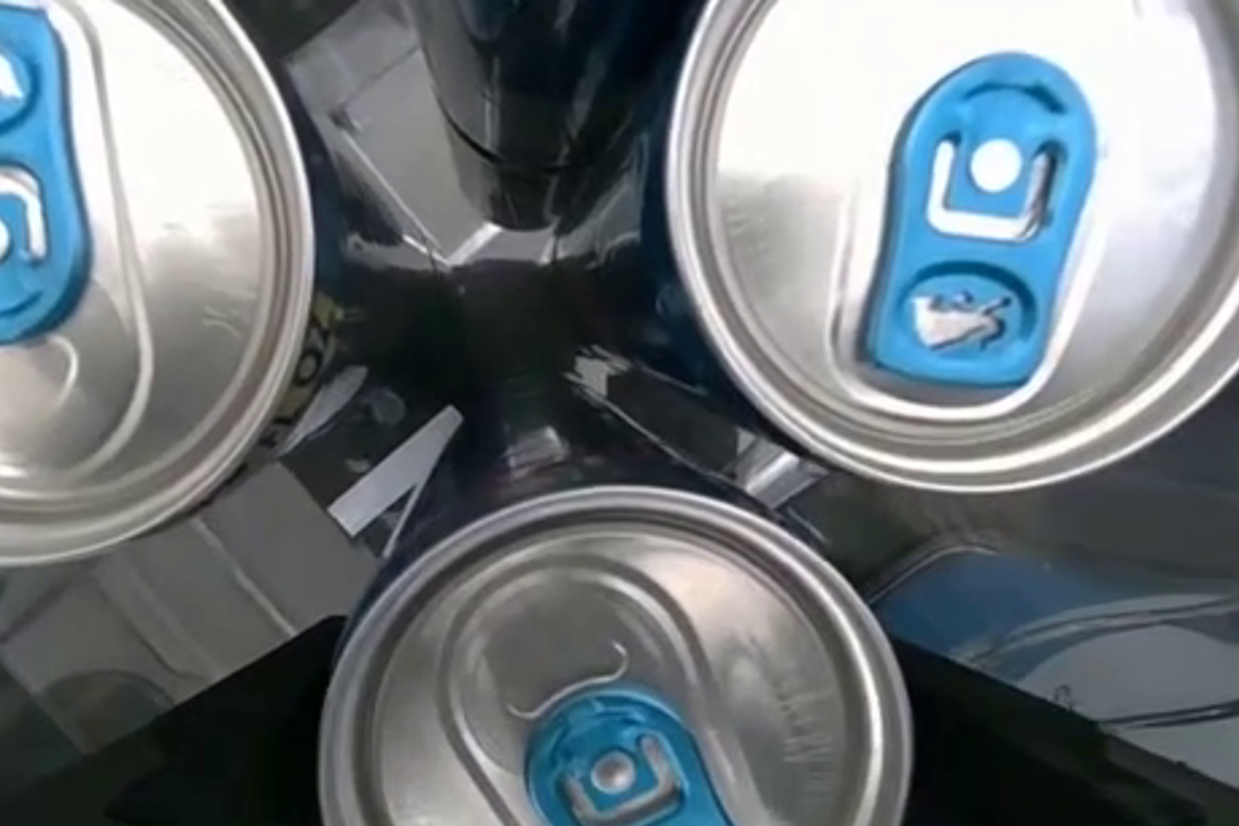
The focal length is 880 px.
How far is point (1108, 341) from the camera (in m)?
0.071
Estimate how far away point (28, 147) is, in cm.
6.6
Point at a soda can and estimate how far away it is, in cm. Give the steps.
Location: (611, 732)
Endpoints: (336, 677), (901, 682)
Size in pixels = sqrt((901 - 336)^2 + (682 - 677)^2) = 565 px
True size: about 5.0 cm
Distance from the camera = focal length * true size / size in pixels = 880 * 5.0 / 565 = 7.8 cm
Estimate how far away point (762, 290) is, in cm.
6.9
